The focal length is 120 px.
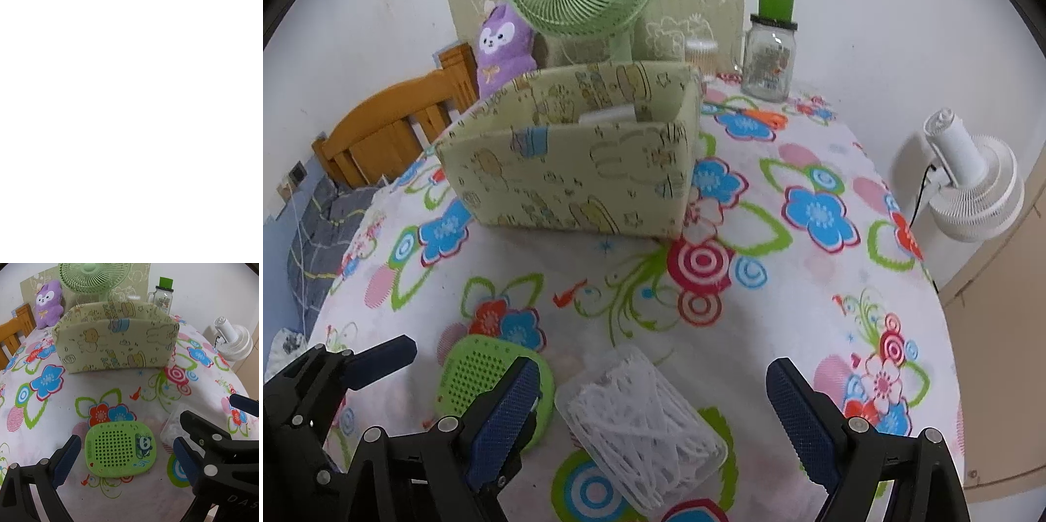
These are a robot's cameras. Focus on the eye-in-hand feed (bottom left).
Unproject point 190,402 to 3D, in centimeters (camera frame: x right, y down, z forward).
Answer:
(10.7, 1.5, 19.4)

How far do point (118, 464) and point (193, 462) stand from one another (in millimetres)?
94

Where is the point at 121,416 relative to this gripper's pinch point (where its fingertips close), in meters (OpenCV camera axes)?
(-0.008, -0.011, 0.046)

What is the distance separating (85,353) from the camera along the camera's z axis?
0.179m

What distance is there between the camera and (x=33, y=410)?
167 mm

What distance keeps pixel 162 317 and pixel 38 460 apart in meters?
0.322

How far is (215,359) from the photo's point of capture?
0.948ft

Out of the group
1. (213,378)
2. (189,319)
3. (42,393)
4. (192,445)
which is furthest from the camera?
(189,319)

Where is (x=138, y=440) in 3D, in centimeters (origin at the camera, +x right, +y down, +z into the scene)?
(1.1, 6.0, 14.6)

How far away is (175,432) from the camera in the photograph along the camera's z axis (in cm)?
14.6

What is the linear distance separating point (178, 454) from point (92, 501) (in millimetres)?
120

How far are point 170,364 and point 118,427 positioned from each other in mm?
176

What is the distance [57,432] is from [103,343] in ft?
0.487

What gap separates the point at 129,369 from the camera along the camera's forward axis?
0.228 metres

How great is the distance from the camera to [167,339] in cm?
17.7

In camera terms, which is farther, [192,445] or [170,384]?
[170,384]

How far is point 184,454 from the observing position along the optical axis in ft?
0.260

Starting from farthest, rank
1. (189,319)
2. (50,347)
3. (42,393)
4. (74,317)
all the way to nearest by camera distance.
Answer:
(189,319) > (50,347) > (74,317) > (42,393)

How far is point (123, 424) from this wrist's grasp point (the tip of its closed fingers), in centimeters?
3.1

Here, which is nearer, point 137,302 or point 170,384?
point 170,384

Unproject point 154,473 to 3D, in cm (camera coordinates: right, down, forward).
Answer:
(3.3, 10.2, 12.8)

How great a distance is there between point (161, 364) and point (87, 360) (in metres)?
0.134

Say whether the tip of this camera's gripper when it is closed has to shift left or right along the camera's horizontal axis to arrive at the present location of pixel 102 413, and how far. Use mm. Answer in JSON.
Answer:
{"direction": "left", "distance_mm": 36}

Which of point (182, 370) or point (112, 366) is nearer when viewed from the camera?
point (112, 366)

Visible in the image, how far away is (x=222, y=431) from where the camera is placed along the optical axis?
0.062 meters

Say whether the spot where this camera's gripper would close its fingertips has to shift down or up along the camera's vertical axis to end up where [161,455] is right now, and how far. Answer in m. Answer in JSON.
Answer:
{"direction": "down", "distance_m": 0.037}

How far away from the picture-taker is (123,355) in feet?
0.637
